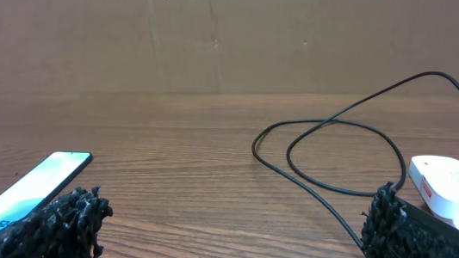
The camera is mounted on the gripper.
Operator: need to line the fingers up with the phone seen at (36, 188), which way, left or right?
Robot: left
Operator: how far in front of the tool tip is the phone seen at (36, 188), along the approach
Measure in cm. Number only.
Robot: 22.7
